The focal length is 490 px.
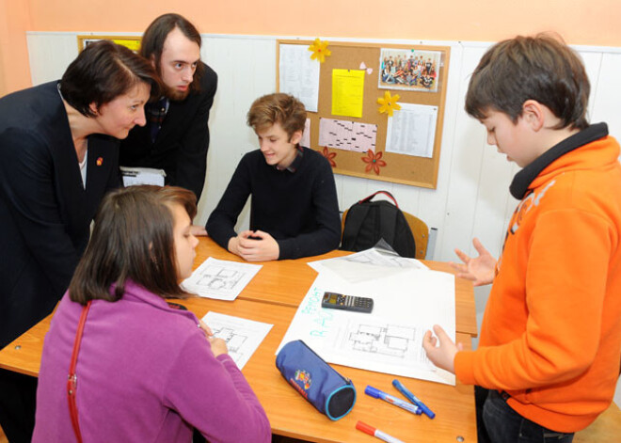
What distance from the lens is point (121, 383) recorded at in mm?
881

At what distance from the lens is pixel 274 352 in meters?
1.33

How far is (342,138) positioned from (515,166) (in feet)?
2.78

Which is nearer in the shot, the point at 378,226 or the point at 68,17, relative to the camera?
the point at 378,226

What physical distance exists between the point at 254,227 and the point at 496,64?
154 cm

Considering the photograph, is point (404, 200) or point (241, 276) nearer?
point (241, 276)

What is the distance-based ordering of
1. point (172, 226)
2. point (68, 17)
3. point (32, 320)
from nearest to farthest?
point (172, 226), point (32, 320), point (68, 17)

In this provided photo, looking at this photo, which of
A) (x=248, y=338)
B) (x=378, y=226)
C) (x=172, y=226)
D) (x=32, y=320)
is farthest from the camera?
(x=378, y=226)

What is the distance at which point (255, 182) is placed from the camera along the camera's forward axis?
2.25 meters

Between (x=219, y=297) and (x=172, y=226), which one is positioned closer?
(x=172, y=226)

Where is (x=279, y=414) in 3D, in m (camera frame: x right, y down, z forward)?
(-0.07, 0.44, 1.12)

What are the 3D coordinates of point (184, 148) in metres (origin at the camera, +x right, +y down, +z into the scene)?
(-0.58, -0.34, 2.28)

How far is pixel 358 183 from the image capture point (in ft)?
8.63

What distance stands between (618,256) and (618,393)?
5.83 feet

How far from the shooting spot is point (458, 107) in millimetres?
2303

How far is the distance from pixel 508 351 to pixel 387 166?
164 centimetres

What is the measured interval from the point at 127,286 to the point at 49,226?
768 mm

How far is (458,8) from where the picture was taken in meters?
2.20

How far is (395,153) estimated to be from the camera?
248 centimetres

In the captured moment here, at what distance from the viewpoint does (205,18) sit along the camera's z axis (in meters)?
2.72

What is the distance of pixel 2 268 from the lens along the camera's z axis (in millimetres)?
1573

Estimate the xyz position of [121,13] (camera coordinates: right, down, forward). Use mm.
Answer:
(-1100, -1212, 2879)

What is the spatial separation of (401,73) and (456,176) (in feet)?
1.85
